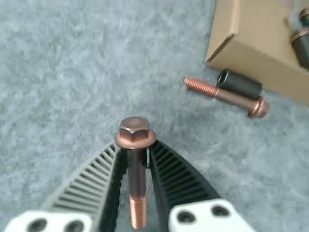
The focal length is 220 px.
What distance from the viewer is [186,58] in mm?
197

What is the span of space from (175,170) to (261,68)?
0.14 metres

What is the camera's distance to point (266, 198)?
16.9cm

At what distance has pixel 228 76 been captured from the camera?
18.1cm

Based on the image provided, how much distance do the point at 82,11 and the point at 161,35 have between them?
72 millimetres

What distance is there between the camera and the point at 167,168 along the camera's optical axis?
0.325ft

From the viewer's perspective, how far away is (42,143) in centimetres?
15.2

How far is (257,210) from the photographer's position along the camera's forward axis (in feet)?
0.54

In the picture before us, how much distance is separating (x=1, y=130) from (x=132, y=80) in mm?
100

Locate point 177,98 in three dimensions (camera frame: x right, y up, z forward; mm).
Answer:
(19, 16, 182)

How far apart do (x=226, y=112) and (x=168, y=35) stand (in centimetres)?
8.7

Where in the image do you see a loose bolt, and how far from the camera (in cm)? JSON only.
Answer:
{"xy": [224, 94], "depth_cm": 18.6}

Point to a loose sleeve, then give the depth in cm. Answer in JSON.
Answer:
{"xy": [239, 83], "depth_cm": 18.2}

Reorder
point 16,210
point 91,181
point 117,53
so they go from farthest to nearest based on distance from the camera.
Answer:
1. point 117,53
2. point 16,210
3. point 91,181

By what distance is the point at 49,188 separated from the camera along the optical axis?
0.466ft

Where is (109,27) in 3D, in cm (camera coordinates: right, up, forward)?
(-3.9, 7.8, 19.0)

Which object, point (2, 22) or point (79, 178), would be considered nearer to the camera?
point (79, 178)

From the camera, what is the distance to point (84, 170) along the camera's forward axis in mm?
95

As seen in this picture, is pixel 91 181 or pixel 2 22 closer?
pixel 91 181
